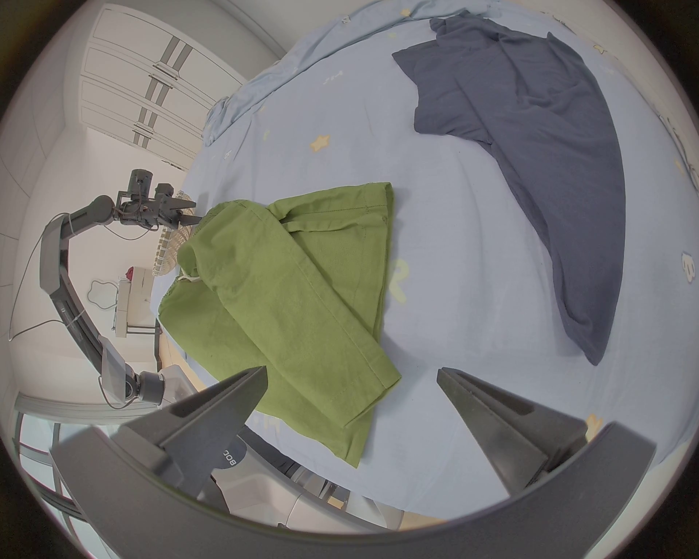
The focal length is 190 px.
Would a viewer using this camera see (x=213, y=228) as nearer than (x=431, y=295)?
No

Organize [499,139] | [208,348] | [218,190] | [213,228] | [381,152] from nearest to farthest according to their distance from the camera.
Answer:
1. [499,139]
2. [381,152]
3. [208,348]
4. [213,228]
5. [218,190]

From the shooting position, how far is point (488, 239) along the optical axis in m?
0.122

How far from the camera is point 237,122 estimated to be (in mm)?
551

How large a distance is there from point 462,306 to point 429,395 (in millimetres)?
71

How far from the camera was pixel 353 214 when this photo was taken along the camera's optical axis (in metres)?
0.174

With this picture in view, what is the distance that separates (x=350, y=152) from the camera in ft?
0.676

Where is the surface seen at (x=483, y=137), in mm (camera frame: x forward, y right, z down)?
(124, 124, -130)

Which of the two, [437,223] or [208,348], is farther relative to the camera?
[208,348]

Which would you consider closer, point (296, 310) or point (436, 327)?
point (436, 327)

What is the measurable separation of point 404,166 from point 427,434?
23.8cm

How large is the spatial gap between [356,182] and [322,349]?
0.174 metres

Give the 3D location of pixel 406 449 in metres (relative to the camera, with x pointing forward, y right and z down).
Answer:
(0.118, 0.047, 0.138)

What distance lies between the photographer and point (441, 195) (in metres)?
0.145

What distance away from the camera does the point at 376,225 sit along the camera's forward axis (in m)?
0.158

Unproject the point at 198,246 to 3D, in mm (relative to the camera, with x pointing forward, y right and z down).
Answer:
(242, -233, -50)

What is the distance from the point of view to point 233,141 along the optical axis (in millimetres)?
478

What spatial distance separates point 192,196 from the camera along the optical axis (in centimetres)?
58.5

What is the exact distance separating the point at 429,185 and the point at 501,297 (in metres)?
0.111

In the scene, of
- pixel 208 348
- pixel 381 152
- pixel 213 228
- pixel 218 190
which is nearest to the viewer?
pixel 381 152

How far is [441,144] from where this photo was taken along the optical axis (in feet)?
0.498

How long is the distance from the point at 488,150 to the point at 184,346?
48.1cm

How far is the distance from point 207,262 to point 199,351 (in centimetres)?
13.6
